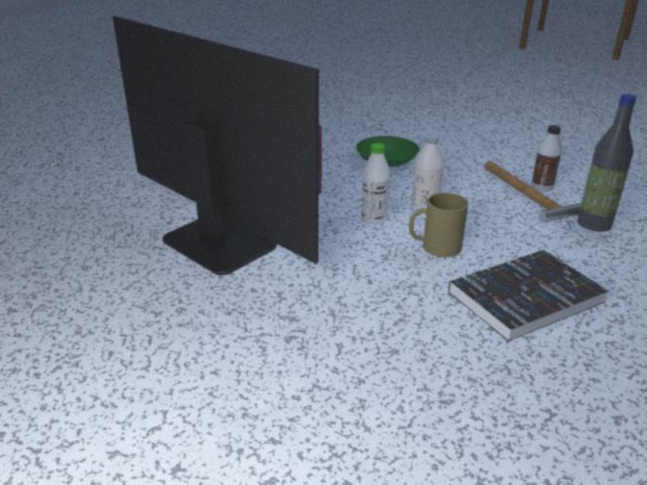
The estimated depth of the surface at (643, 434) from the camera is 3.1 ft.
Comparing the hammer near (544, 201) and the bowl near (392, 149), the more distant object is the bowl.
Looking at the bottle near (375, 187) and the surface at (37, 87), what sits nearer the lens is the bottle near (375, 187).
